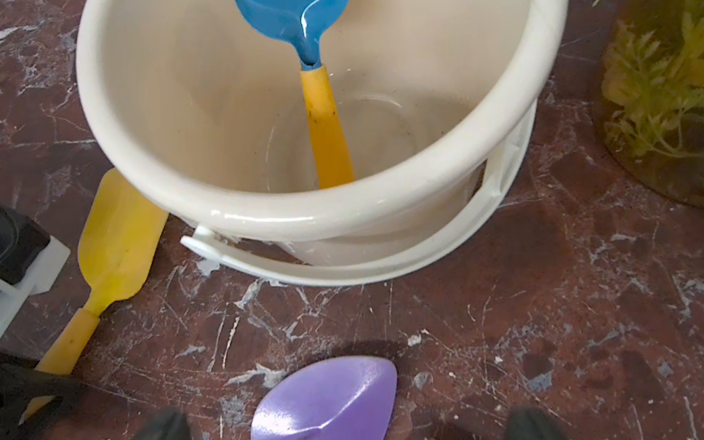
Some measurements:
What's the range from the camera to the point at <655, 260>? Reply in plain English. Measured from the camera, the point at <655, 260> is 32.3 centimeters away.
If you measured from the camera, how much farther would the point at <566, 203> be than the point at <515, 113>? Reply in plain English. Seen from the camera, the point at <566, 203> lies further off than the point at <515, 113> by about 17.1 centimeters.
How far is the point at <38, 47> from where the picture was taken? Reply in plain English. The depth of the point at <38, 47> is 47.4 centimeters.
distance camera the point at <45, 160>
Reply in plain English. From the lens, the point at <45, 160> is about 42.9 centimeters away.
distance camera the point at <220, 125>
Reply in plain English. The point at <220, 125> lies at roughly 32.3 centimeters from the camera.
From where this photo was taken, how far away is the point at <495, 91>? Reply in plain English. The point at <495, 91> lies at roughly 17.3 centimeters from the camera.
